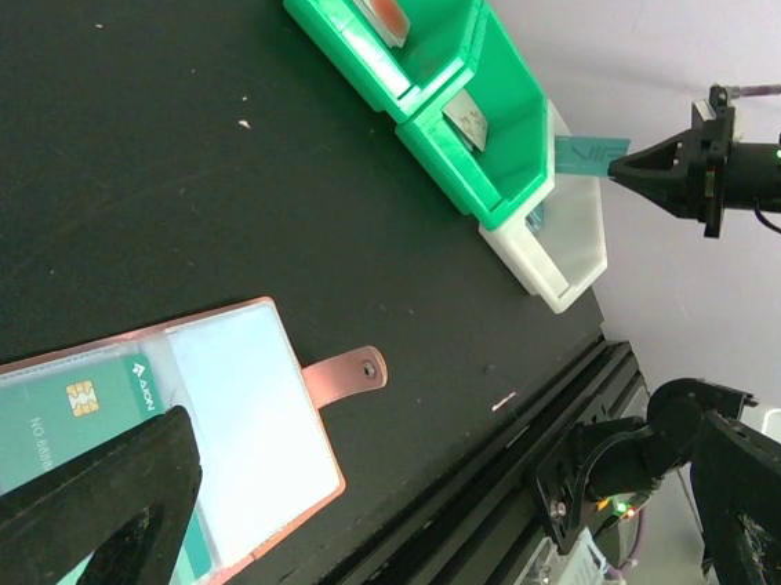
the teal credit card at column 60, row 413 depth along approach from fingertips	0.061 metres
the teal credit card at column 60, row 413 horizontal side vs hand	left
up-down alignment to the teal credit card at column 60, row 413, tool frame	0.049 metres down
